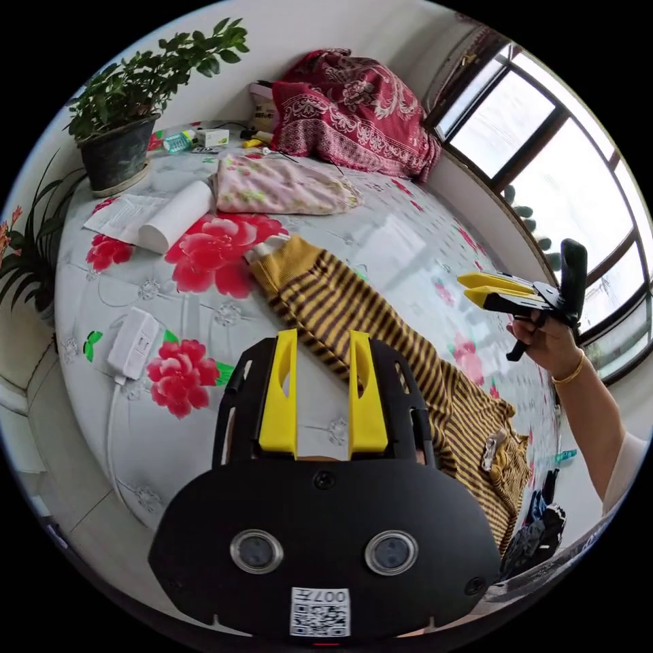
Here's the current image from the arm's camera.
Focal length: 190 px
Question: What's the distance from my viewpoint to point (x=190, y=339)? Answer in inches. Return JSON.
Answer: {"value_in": 6.8}

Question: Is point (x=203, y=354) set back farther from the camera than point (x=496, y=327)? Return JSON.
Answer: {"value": false}

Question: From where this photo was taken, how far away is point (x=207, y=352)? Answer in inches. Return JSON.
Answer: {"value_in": 6.9}

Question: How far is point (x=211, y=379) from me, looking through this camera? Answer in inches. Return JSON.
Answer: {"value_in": 6.5}

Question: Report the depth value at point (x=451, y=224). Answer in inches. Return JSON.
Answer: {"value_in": 34.9}

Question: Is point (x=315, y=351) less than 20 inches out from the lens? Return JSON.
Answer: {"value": true}

